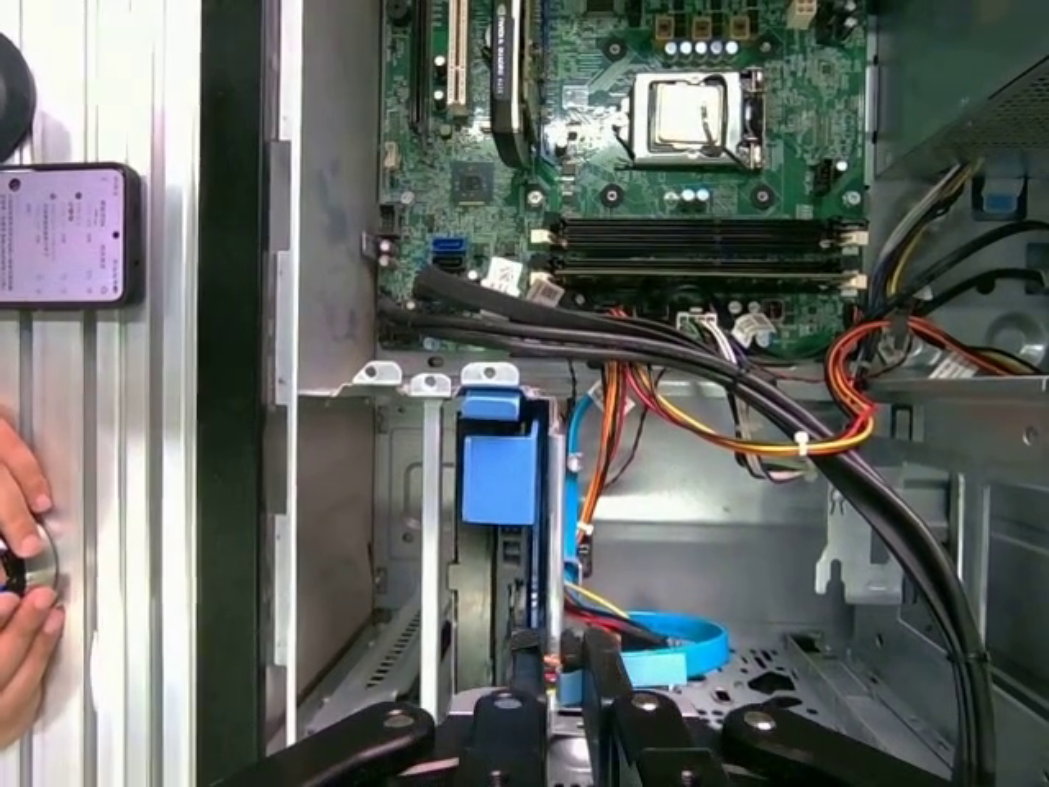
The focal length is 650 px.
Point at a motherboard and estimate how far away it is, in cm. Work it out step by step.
Position in the image: (643, 156)
Endpoints: (381, 177), (864, 177)
Size in the image = 864 - 381 = 483 px
Actual size ≈ 24.4 cm
Depth = focal length * actual size / size in the image = 650 * 24.4 / 483 = 32.8 cm
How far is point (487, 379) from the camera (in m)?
0.191
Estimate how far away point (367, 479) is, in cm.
34.0
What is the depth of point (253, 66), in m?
0.179
